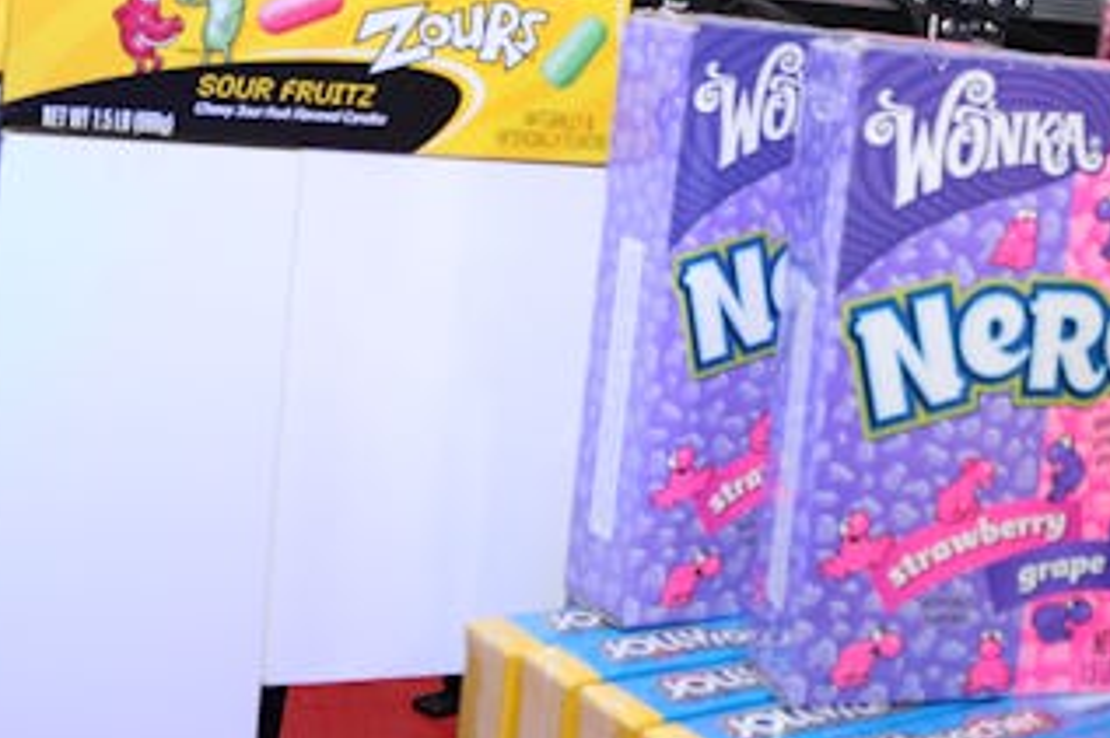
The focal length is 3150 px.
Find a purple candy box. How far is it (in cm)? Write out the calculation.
Position in the image: (684, 316)
Edges: (656, 624), (719, 22)
Apparent span = √((719 − 656)² + (624 − 22)²) = 605 px
Actual span ≈ 30.4 cm
Distance from the camera = focal length × actual span / apparent span = 3150 × 30.4 / 605 = 158.3 cm
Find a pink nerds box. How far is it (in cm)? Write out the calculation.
Position in the image: (1017, 375)
Edges: (954, 697), (1073, 61)
Apparent span = √((1073 − 954)² + (697 − 61)²) = 647 px
Actual span ≈ 31.3 cm
Distance from the camera = focal length × actual span / apparent span = 3150 × 31.3 / 647 = 152.4 cm
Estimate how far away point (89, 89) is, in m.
1.570
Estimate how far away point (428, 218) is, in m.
1.646
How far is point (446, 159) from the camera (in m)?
1.652
